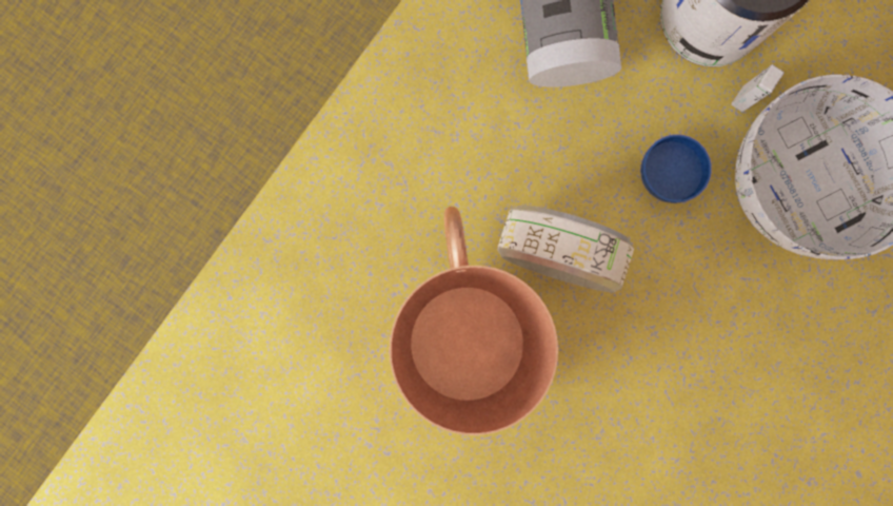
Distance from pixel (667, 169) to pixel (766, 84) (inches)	3 in
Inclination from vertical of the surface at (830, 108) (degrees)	17°
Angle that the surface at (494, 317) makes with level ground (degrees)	0°
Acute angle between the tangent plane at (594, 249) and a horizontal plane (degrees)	18°
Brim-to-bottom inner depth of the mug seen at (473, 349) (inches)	5 in
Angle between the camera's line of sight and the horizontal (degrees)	86°
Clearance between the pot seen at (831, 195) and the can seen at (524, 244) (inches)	3 in
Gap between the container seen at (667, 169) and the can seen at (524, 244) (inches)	2 in
